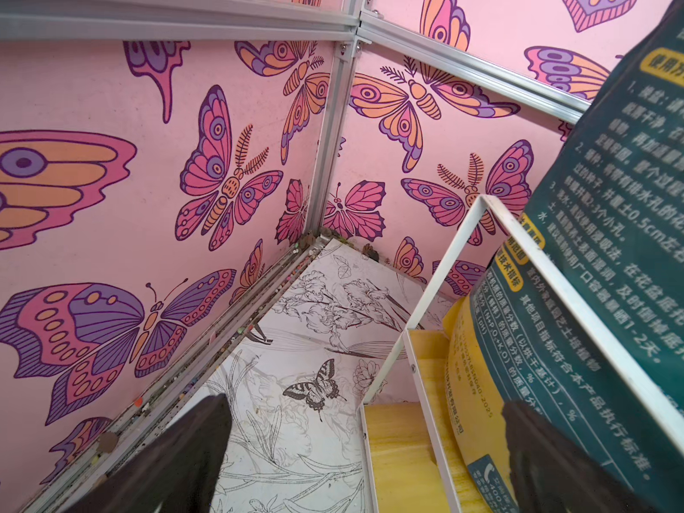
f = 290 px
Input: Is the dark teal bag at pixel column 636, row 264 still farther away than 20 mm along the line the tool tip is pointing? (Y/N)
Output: Y.
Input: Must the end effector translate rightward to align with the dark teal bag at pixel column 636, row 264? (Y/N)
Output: Y.
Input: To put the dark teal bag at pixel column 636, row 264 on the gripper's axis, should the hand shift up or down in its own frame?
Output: Up.
